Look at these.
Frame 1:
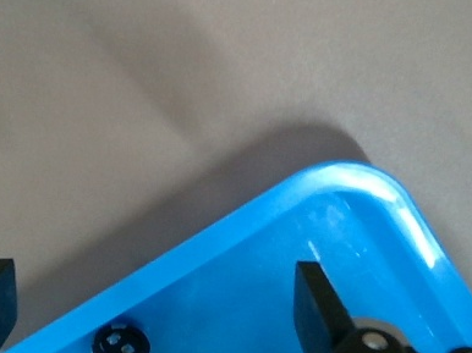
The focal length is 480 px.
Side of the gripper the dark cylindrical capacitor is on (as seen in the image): left
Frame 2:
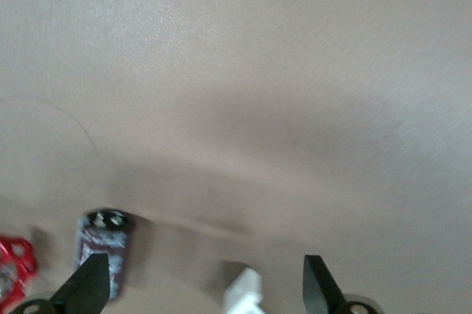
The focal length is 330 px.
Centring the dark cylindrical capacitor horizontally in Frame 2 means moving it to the right.
